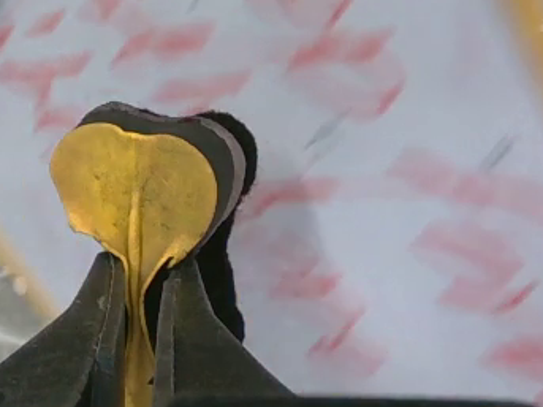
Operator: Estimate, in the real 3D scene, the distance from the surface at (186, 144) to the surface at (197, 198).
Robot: 1.0 cm
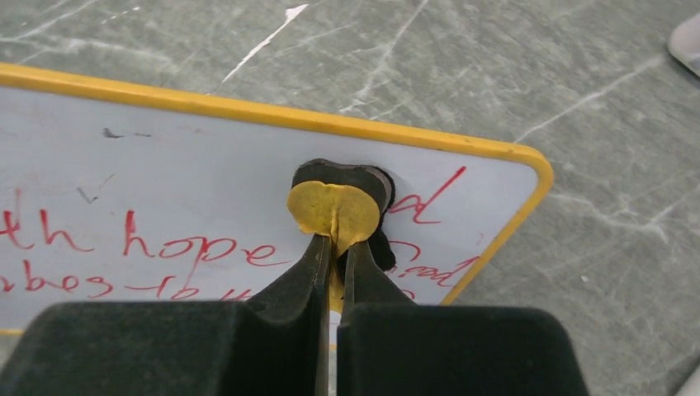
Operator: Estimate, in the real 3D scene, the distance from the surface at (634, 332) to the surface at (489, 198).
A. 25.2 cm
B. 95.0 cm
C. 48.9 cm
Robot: A
